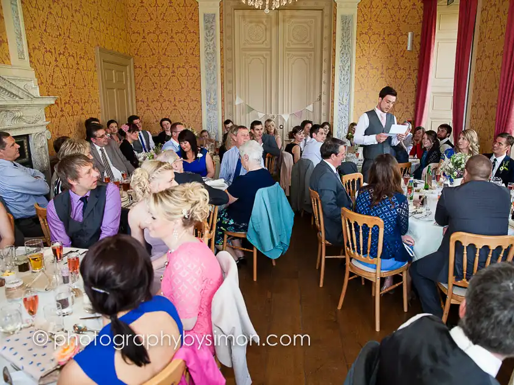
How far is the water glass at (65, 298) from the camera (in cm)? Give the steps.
Edge pixels: (63, 284), (64, 315)
True span ≈ 14.3 cm
Span in the image = √((64 - 63)² + (315 - 284)²) = 31 px
Focal length ≈ 390 px
Depth = focal length × true span / span in the image = 390 × 14.3 / 31 = 179.9 cm
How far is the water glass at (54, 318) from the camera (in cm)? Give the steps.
Edge pixels: (50, 304), (56, 332)
True span ≈ 11.9 cm
Span in the image = √((56 - 50)² + (332 - 304)²) = 29 px
Depth = focal length × true span / span in the image = 390 × 11.9 / 29 = 160.0 cm
